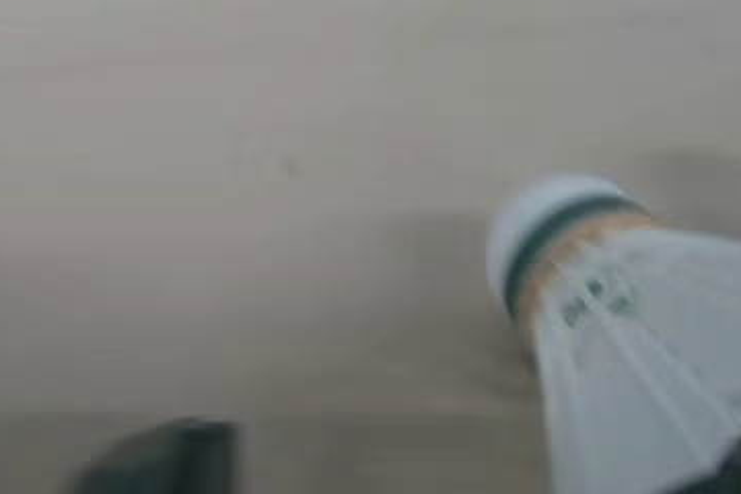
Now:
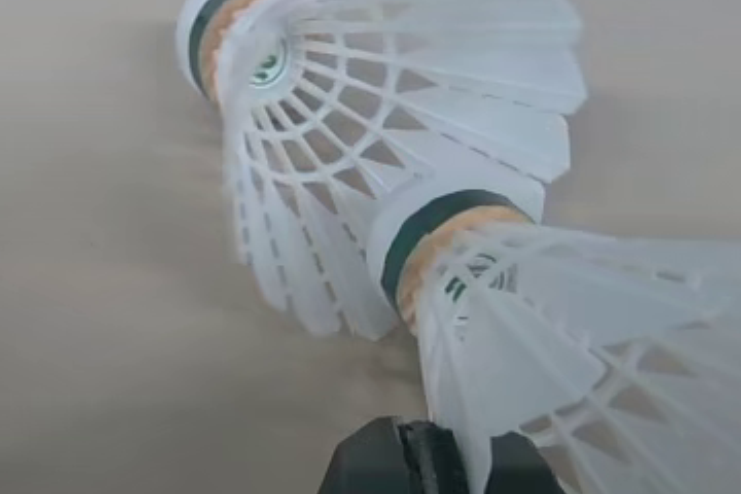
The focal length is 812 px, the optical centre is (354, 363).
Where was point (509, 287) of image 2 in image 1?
moved
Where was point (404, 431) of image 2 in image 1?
on the gripper
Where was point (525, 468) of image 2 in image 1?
on the gripper
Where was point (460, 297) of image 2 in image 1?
moved
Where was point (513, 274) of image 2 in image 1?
moved
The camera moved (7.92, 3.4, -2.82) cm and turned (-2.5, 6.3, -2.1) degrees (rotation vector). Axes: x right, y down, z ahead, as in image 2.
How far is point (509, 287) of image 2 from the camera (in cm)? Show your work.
Match in image 1: it moved, so can't triangulate
Estimated depth: about 11.3 cm
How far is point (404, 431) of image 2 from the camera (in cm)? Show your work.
Match in image 1: it moves with the camera, so can't triangulate
Estimated depth: about 8.0 cm
